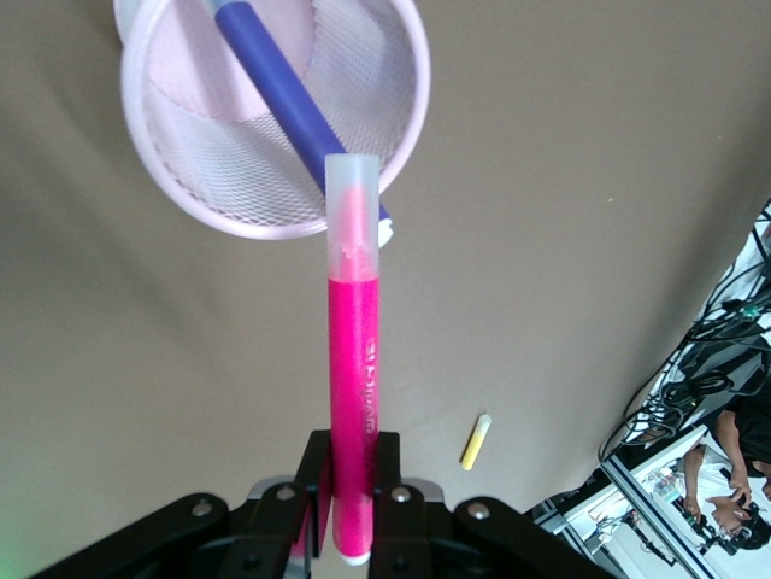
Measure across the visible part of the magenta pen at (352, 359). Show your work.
Actual span ≈ 1.5 cm
Edges: (329, 359), (378, 359)
Apparent span = 378 - 329 = 49 px
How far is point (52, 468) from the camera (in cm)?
31.9
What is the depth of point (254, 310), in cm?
31.1
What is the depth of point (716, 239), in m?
0.60
